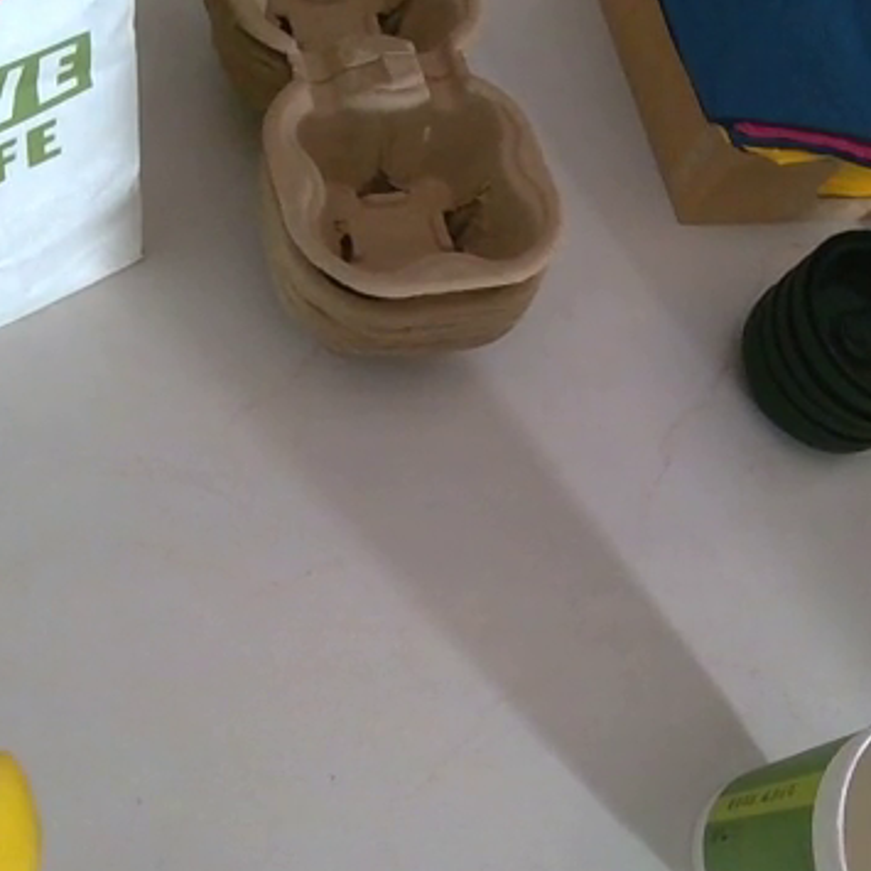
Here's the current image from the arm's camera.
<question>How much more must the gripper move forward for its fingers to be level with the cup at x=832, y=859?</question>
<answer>12.5 centimeters</answer>
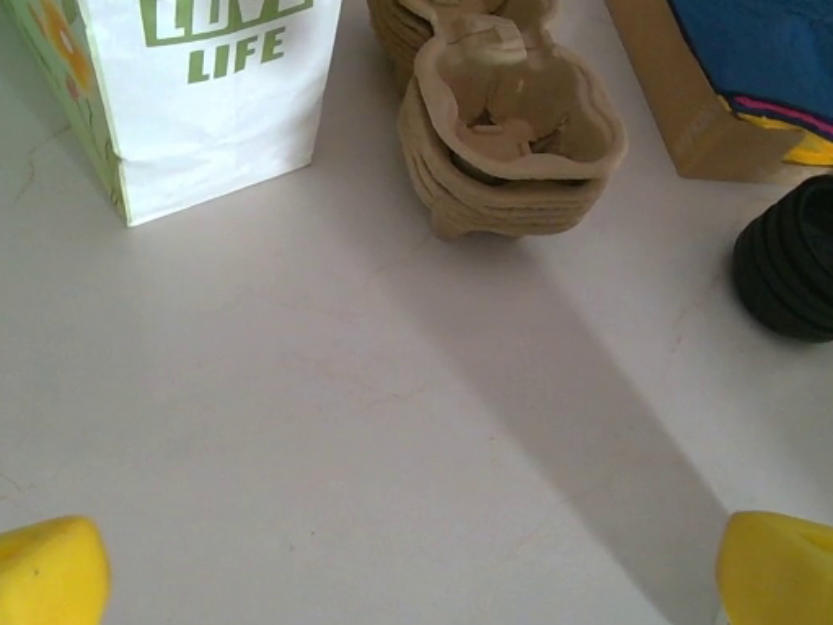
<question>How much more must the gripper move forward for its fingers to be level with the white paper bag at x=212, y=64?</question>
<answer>20.9 centimeters</answer>
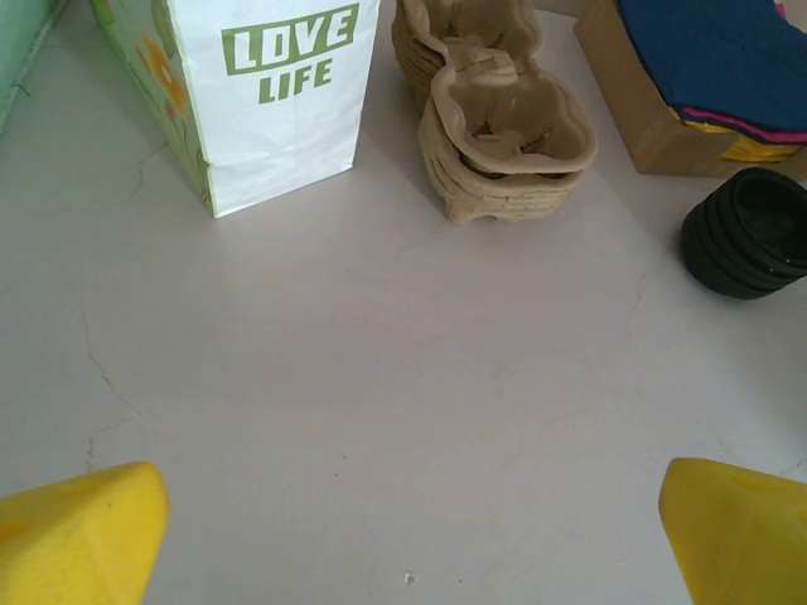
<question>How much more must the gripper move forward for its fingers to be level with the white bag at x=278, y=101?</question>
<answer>22.2 centimeters</answer>
